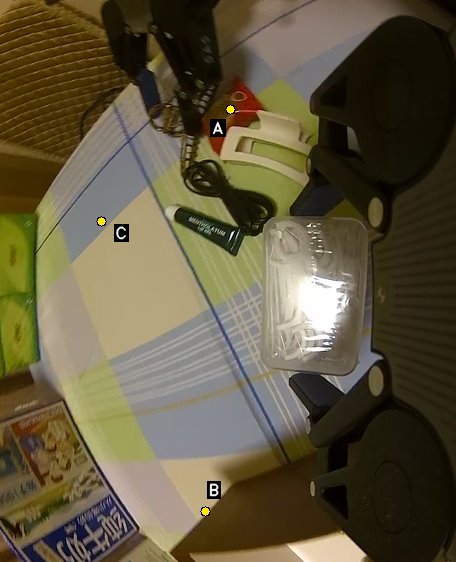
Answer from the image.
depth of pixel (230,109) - 8 inches
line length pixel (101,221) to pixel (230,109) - 8 inches
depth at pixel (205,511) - 11 inches
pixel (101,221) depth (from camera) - 13 inches
